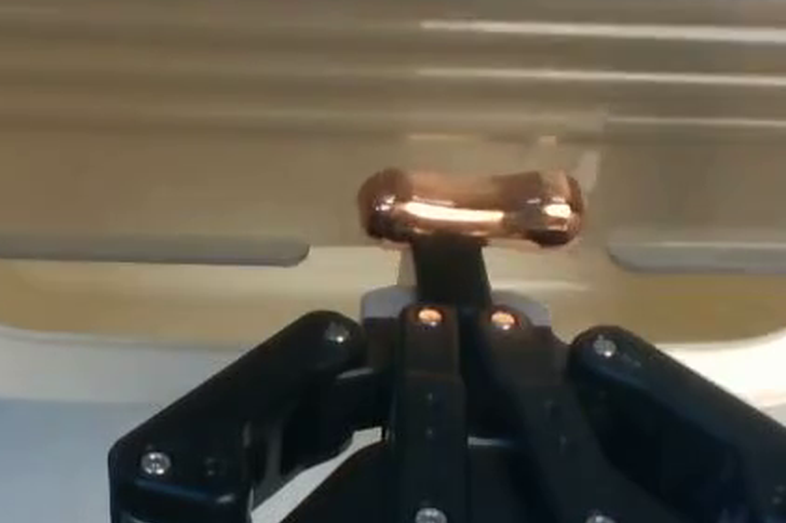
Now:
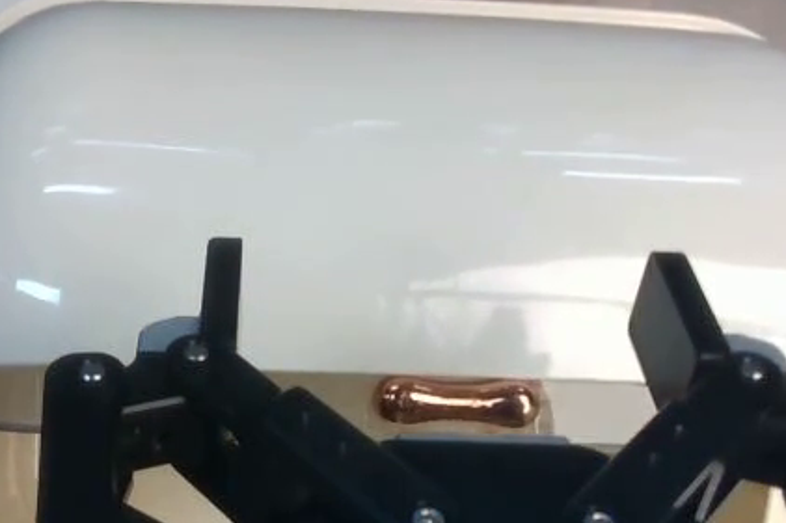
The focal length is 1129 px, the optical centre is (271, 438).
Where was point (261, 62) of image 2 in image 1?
out of view
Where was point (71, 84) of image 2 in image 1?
out of view
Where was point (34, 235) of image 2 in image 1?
out of view
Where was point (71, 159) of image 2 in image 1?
out of view
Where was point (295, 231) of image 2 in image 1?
out of view
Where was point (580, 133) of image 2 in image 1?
out of view
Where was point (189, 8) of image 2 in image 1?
out of view
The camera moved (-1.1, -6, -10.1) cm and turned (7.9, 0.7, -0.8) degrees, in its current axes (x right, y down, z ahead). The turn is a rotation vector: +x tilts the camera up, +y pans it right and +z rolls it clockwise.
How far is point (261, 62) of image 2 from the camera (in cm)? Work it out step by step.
Match in image 1: out of view, so can't triangulate
Depth by eye ≈ 33.9 cm
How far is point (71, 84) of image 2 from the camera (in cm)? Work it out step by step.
Match in image 1: out of view, so can't triangulate
Depth by eye ≈ 33.4 cm
